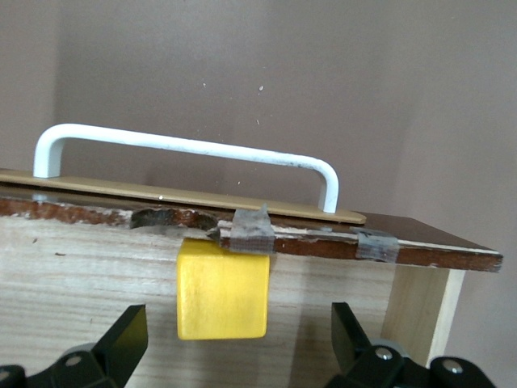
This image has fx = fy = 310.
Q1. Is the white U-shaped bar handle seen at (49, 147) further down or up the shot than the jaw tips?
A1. up

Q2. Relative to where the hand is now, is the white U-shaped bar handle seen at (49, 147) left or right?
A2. left

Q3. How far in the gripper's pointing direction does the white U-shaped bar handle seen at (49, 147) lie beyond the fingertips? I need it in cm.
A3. 0.9

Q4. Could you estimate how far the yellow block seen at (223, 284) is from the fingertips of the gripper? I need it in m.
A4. 0.016

